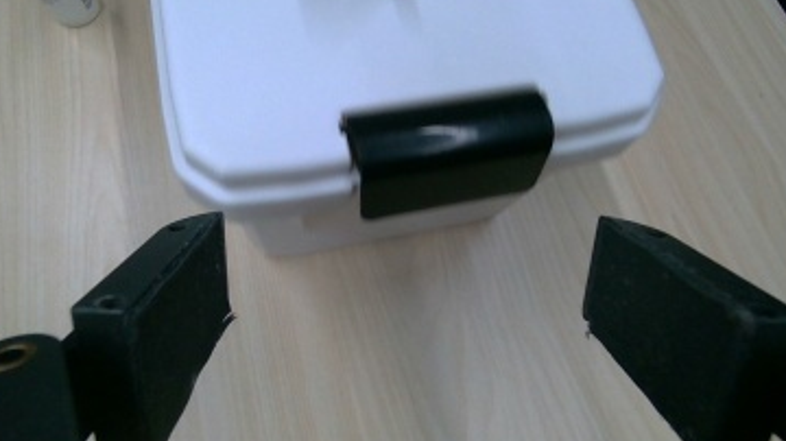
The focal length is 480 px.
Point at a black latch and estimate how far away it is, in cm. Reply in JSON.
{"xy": [450, 153], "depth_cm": 15.5}
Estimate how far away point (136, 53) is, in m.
0.317
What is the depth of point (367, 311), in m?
0.278
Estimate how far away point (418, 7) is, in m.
0.170
